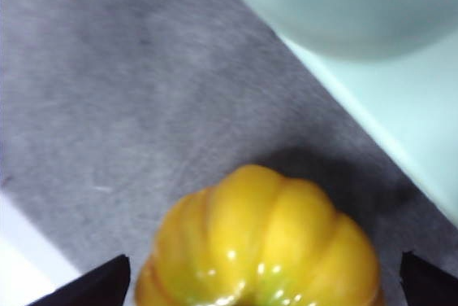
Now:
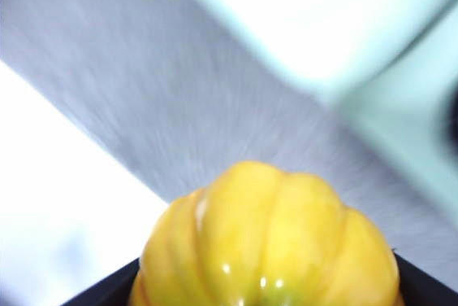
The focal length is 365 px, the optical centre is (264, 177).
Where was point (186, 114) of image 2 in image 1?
[100, 105]
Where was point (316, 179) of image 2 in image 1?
moved
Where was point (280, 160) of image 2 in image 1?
hidden
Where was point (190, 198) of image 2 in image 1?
moved
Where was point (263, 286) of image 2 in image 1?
moved
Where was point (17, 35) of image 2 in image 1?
out of view
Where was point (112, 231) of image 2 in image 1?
out of view
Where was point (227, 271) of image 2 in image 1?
moved
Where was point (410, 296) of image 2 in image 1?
on the gripper
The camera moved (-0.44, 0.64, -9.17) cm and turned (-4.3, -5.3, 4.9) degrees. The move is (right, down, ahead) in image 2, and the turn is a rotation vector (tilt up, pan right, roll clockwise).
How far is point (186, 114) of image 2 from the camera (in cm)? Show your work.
Match in image 1: (100, 105)
Lens distortion: small
Corrected for the turn = (100, 105) rotated by (4.3, 5.3, -4.9) degrees = (130, 92)
Disparity in x = 130 - 186 = -56 px
Pixels from centre = 130 - 264 = -134 px
Depth = (focal length * move right - pixels from centre * move ahead) / disparity = (365 * (-0.44) - (-134) * (-9.17)) / (-56) = (-160.6 - 1228.78) / (-56) = -1389.38 / (-56) = 24.8 cm
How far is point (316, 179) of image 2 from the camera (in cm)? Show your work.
Match in image 1: it moved, so can't triangulate
Depth ~ 10.0 cm
